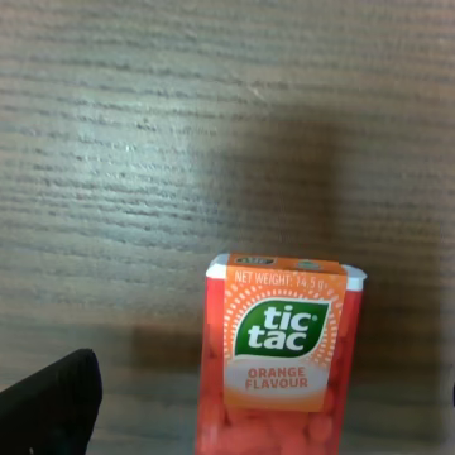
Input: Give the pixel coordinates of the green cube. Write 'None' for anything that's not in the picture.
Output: None
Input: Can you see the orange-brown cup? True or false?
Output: False
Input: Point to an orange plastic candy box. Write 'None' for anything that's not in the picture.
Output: 281,334
